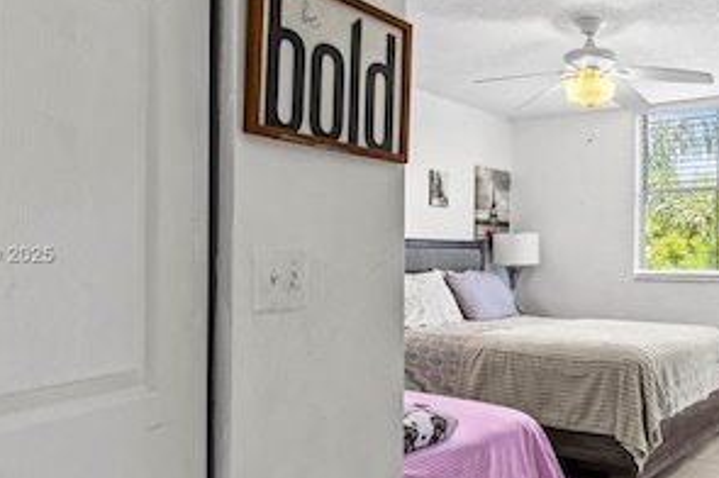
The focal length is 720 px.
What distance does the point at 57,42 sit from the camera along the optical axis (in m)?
1.11

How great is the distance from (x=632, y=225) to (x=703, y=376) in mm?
1945

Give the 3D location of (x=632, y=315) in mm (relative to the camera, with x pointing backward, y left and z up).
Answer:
(-5610, -2242, -635)

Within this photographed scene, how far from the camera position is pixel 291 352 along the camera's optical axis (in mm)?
1410

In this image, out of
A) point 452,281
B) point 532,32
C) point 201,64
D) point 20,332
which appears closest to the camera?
point 20,332

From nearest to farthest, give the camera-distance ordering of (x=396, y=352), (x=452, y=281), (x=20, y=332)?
(x=20, y=332), (x=396, y=352), (x=452, y=281)

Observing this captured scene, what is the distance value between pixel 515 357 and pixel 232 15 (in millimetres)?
2970

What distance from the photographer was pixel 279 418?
1.39 metres

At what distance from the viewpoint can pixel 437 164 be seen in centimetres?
568

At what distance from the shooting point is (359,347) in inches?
61.1

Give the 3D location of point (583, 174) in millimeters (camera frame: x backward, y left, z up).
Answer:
(-5994, -1938, 561)

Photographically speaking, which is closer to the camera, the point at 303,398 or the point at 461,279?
the point at 303,398

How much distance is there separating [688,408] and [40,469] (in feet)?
11.9

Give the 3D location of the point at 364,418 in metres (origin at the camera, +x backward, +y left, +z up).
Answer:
(-1.56, -0.02, -0.38)

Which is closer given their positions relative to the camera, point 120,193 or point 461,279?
point 120,193

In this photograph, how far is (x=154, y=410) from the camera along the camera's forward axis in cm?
124

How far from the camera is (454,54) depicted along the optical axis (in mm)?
4636

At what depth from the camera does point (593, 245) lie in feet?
19.4

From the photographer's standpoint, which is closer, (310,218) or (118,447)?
(118,447)

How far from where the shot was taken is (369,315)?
1.57 meters

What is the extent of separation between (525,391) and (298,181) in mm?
2759

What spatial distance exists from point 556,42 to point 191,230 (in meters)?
3.50

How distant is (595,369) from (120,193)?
2.94 metres
